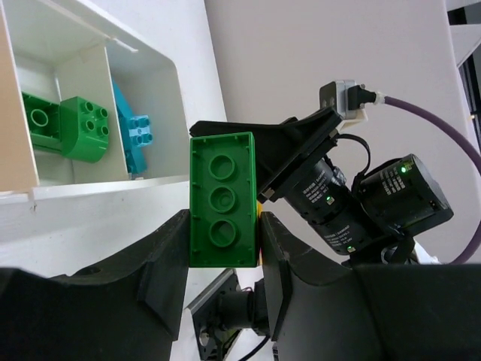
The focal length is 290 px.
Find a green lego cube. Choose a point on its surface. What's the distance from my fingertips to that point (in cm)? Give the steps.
Where the fingertips would meet: at (230, 216), depth ≈ 14.9 cm
Green lego cube: at (222, 159), depth ≈ 14.9 cm
Ahead = object depth - fingertip depth = 14.9 - 14.9 = 0.0 cm
Right of the fingertips ≈ -0.4 cm
Down from the fingertips ≈ -2.9 cm
Total distance = sqrt(ahead^2 + right^2 + down^2) = sqrt(0.0^2 + (-0.4)^2 + (-2.9)^2) = 2.9 cm
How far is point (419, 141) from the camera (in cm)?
66.9
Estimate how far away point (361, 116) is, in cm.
29.4
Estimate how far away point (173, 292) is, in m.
0.10
